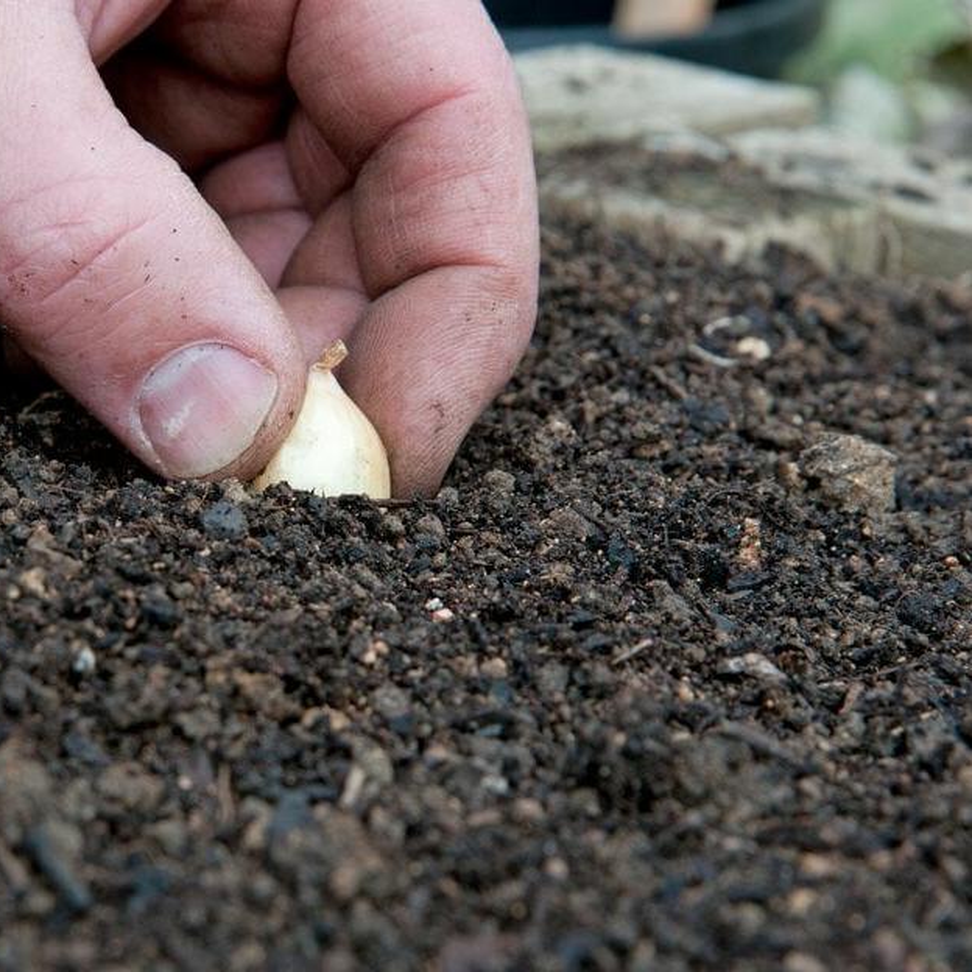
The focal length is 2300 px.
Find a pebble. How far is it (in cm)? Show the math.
Pixel: (851, 472)
Opposite edges: (804, 450), (894, 493)
Size in the image = √((894 − 804)² + (493 − 450)²) = 100 px
Physical size ≈ 1.3 cm
Distance = focal length × physical size ÷ size in the image = 2300 × 1.3 ÷ 100 = 29.9 cm
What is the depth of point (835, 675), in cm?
25.8
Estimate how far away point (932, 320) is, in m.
0.374
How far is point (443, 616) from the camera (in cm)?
25.5
